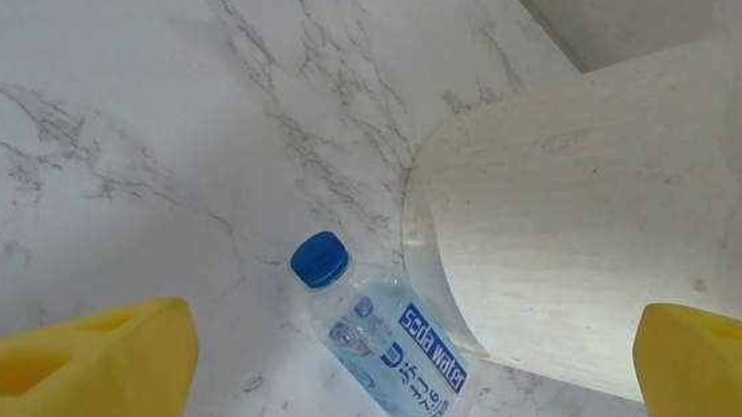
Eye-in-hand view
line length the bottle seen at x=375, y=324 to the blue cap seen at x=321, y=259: 0.050 m
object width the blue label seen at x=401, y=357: 0.059 m
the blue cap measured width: 0.032 m
